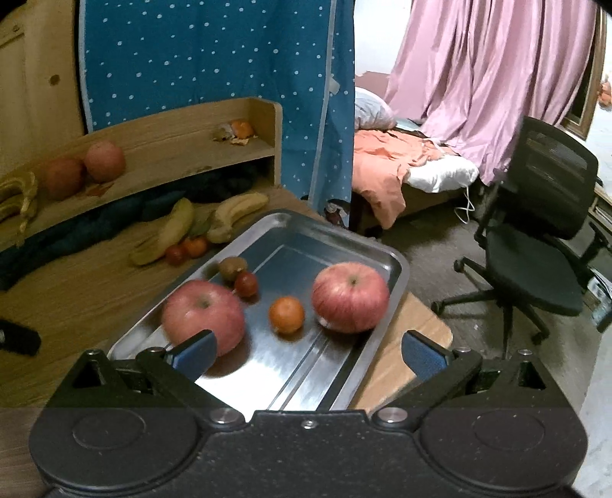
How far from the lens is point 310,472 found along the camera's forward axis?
40mm

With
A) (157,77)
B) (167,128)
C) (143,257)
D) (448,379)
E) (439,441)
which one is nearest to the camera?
(439,441)

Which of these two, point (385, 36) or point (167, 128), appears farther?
point (385, 36)

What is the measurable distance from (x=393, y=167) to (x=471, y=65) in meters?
1.440

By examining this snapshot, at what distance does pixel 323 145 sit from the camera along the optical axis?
21.32 inches

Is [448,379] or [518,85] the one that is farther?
[518,85]

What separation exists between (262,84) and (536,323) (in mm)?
1492

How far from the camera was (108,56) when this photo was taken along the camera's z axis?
261mm

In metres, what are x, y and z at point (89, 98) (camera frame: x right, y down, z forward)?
(-0.341, -0.257, 0.289)

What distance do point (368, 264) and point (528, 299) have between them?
2.689 feet

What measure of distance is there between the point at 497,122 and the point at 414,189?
971 mm

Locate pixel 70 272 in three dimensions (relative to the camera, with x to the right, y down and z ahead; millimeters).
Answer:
(-322, 11, 288)

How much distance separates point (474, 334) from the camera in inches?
44.23

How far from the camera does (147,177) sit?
34.4cm

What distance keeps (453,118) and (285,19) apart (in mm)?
1976

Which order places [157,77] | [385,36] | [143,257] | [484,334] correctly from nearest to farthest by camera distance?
[143,257]
[157,77]
[484,334]
[385,36]

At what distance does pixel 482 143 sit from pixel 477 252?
2.595 ft

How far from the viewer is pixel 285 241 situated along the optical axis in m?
0.355

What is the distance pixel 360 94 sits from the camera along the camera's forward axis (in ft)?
6.135

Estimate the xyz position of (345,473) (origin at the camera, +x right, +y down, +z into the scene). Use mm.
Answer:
(6, 36, 40)

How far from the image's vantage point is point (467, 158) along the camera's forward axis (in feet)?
5.428

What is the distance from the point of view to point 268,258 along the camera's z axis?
1.086 ft

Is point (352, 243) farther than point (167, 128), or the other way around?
point (167, 128)
